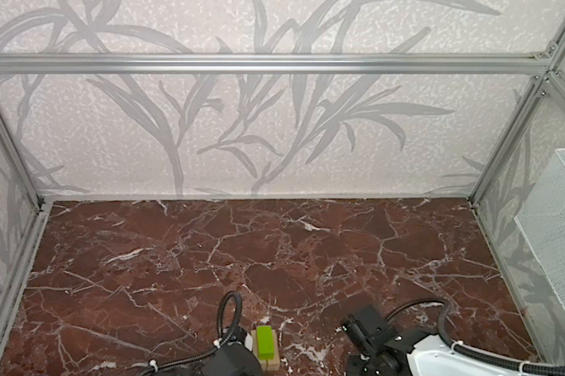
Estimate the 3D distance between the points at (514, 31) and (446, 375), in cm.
75.4
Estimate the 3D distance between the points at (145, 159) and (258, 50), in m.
0.399
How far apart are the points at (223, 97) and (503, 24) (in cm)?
58.9
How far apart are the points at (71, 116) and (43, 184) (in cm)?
24.7
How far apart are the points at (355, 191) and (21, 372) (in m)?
0.927
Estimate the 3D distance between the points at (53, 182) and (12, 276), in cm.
27.6
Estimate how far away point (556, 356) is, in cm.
98.9
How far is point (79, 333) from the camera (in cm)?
99.3
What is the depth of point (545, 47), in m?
0.958
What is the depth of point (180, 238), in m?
1.160
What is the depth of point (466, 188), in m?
1.277
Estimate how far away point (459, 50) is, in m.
0.978
